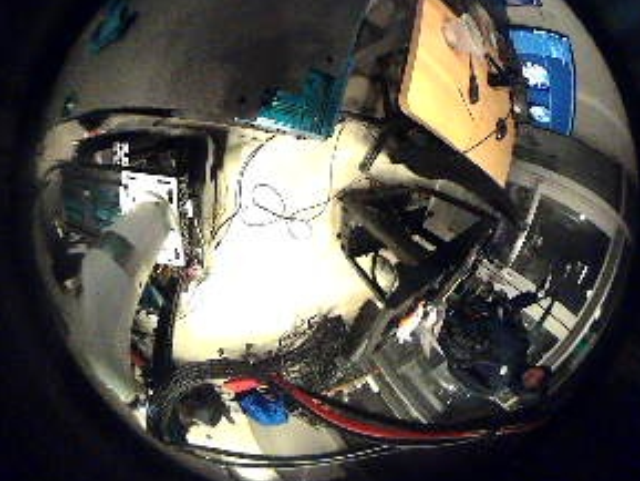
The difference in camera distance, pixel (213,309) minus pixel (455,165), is 1015 millimetres.
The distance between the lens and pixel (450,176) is 457 millimetres.
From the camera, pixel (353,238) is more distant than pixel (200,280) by 274 millimetres.
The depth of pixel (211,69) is 105 millimetres.
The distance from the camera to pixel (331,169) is 1060 millimetres.
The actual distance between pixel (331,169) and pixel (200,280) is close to 1065 millimetres.
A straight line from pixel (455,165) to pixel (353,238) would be 772 millimetres long.
